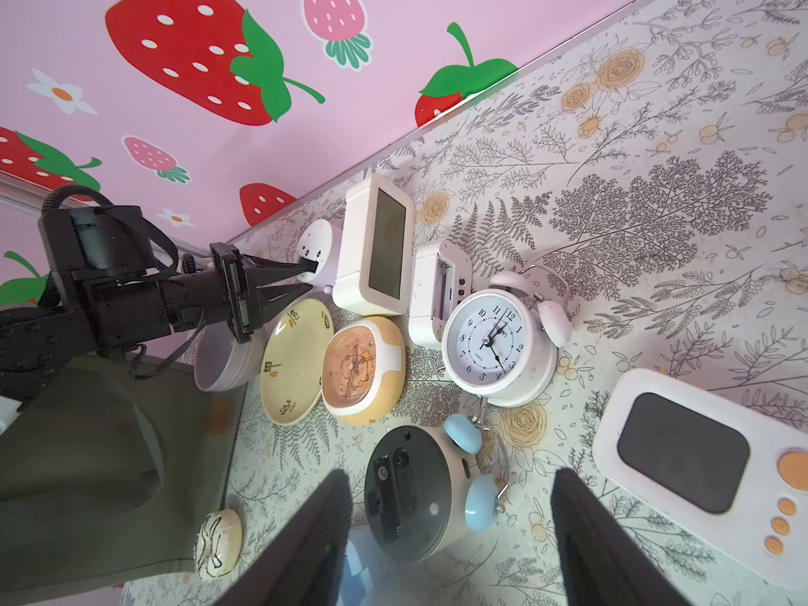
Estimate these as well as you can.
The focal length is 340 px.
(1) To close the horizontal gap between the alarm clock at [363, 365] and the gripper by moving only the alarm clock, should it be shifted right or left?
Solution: right
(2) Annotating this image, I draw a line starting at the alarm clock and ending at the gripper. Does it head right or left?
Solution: right
